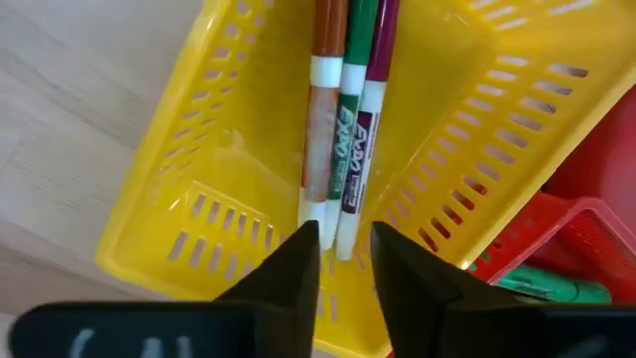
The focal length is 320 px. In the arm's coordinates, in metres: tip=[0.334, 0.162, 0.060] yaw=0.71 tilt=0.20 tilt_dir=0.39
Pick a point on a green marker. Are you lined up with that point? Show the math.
Green marker: pixel (354, 61)
Where the gripper would land: (327, 193)
Gap right in the image ≈ 0.009 m
Gap up in the image ≈ 0.054 m
Image right, in the arm's axes = (cos(yaw), sin(yaw)) = (cos(0.71), sin(0.71)) = (0.758, 0.652)
Image up, in the arm's axes = (-sin(yaw), cos(yaw)) = (-0.652, 0.758)
Move = gap right × image right + gap up × image up = 0.009 × (0.758, 0.652) + 0.054 × (-0.652, 0.758) = (-0.028, 0.047) m
Goal = tip + move = (0.334, 0.162) + (-0.028, 0.047) = (0.306, 0.209) m
Distance to move = √((-0.028)² + 0.047²) = 0.055 m
Lined up (within 0.02 m)? 0.055 ≥ 0.02, so no
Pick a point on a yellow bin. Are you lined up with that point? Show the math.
Yellow bin: pixel (513, 69)
Where the gripper would land: (327, 193)
Gap right in the image ≈ 0.075 m
Gap up in the image ≈ 0.050 m
Image right, in the arm's axes = (cos(yaw), sin(yaw)) = (cos(0.71), sin(0.71)) = (0.758, 0.652)
Image up, in the arm's axes = (-sin(yaw), cos(yaw)) = (-0.652, 0.758)
Move = gap right × image right + gap up × image up = 0.075 × (0.758, 0.652) + 0.050 × (-0.652, 0.758) = (0.024, 0.087) m
Goal = tip + move = (0.334, 0.162) + (0.024, 0.087) = (0.358, 0.249) m
Distance to move = √(0.024² + 0.087²) = 0.090 m
Lined up (within 0.02 m)? 0.090 ≥ 0.02, so no
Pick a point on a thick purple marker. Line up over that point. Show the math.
Thick purple marker: pixel (376, 76)
Where the gripper would land: (327, 193)
Gap right in the image ≈ 0.020 m
Gap up in the image ≈ 0.048 m
Image right, in the arm's axes = (cos(yaw), sin(yaw)) = (cos(0.71), sin(0.71)) = (0.758, 0.652)
Image up, in the arm's axes = (-sin(yaw), cos(yaw)) = (-0.652, 0.758)
Move = gap right × image right + gap up × image up = 0.020 × (0.758, 0.652) + 0.048 × (-0.652, 0.758) = (-0.016, 0.049) m
Goal = tip + move = (0.334, 0.162) + (-0.016, 0.049) = (0.318, 0.211) m
Distance to move = √((-0.016)² + 0.049²) = 0.052 m
Lined up before the move (within 0.02 m)? 0.052 ≥ 0.02, so no
